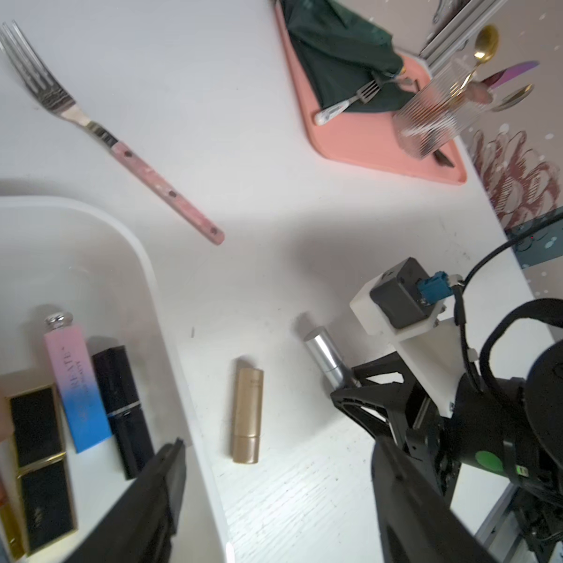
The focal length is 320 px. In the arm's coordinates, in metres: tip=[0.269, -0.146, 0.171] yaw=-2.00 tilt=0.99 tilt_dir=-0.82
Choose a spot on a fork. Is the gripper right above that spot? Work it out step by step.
Fork: at (39, 80)
Spot straight below the gripper: (164, 437)
Gap right in the picture ≈ -0.133 m
Gap up in the picture ≈ 0.242 m
Picture right, in the arm's axes = (cos(yaw), sin(yaw)) = (cos(-2.00), sin(-2.00)) = (-0.416, -0.909)
Picture up, in the arm's axes = (-sin(yaw), cos(yaw)) = (0.909, -0.416)
Move = gap right × picture right + gap up × picture up = -0.133 × (-0.416, -0.909) + 0.242 × (0.909, -0.416) = (0.275, 0.020) m
Goal = tip + move = (0.269, -0.146) + (0.275, 0.020) = (0.544, -0.126) m
Distance to move = √(0.275² + 0.020²) = 0.276 m
Lined up (within 0.02 m)? 0.276 ≥ 0.02, so no
